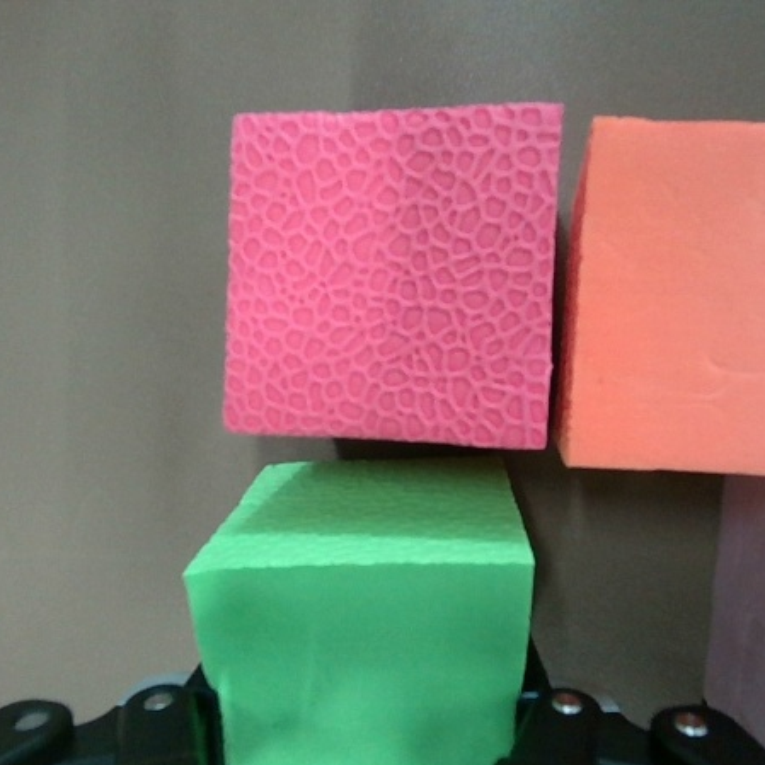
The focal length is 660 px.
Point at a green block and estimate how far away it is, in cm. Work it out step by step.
Position in the image: (360, 595)
Endpoints: (198, 644), (527, 635)
Size in pixels = sqrt((527 - 198)^2 + (644 - 635)^2) = 329 px
True size ≈ 5.7 cm
Depth = focal length * true size / size in pixels = 660 * 5.7 / 329 = 11.4 cm
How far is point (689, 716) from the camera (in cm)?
10.8
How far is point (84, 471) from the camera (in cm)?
19.5
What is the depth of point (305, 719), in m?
0.117
